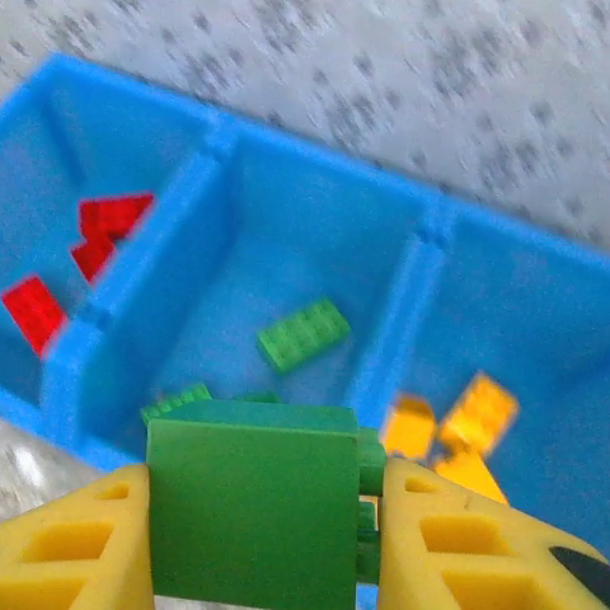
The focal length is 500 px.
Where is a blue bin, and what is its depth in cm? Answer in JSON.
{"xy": [264, 223], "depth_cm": 40.2}
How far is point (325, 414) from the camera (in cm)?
10.2
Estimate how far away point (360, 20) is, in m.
0.30
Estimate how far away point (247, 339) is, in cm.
38.4
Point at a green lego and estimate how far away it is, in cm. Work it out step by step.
Pixel: (301, 336)
Edges: (267, 355), (340, 313)
Apparent size = √((340 - 267)² + (355 - 313)²) = 84 px
True size ≈ 6.4 cm
Depth = focal length · true size / apparent size = 500 · 6.4 / 84 = 38.1 cm
